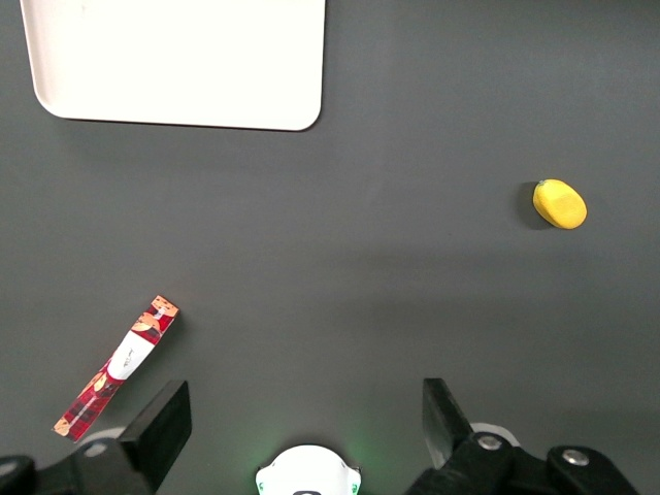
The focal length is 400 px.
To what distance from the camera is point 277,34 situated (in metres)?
0.53

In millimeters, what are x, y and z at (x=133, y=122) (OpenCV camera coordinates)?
(-275, -180, 548)

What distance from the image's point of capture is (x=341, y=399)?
674mm

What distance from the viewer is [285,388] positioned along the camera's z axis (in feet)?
2.19

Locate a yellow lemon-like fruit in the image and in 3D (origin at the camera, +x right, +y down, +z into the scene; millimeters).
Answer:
[560,203], at (312, -68, 546)

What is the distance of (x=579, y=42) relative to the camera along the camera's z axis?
535 millimetres

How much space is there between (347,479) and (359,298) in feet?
1.14

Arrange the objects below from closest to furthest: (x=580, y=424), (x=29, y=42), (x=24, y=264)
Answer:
(x=29, y=42) → (x=24, y=264) → (x=580, y=424)

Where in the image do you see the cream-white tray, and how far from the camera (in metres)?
[175,62], 0.536 metres

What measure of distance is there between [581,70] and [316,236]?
432mm

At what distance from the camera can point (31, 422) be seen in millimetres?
678

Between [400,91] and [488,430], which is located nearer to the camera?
[400,91]

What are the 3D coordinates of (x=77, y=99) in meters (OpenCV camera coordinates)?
(-0.347, -0.209, 0.541)

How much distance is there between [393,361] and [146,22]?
60.6 centimetres

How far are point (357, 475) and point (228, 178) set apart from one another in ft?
1.87

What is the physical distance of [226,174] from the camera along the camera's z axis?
0.57 meters

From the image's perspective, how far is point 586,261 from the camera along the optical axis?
2.010 ft

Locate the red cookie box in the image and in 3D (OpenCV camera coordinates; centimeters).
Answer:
(117, 367), at (-31.2, 16.6, 57.5)

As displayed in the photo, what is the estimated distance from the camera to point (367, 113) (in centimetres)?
55.2

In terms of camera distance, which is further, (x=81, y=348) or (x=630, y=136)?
(x=81, y=348)
